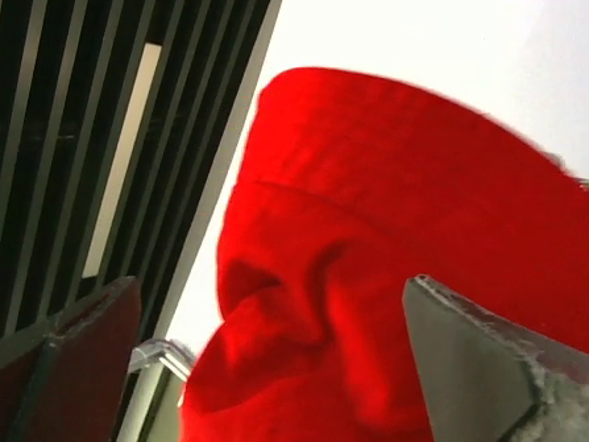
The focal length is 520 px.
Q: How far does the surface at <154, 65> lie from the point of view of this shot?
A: Somewhere near 7.7 feet.
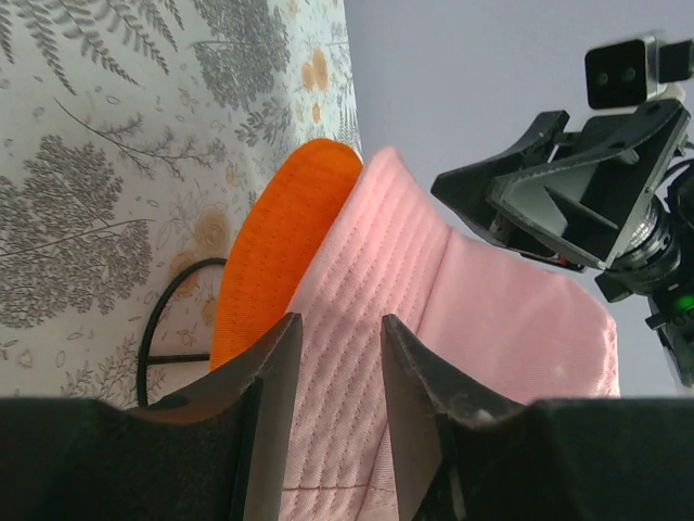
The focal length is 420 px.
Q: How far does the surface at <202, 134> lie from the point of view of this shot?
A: Somewhere near 1.0 feet.
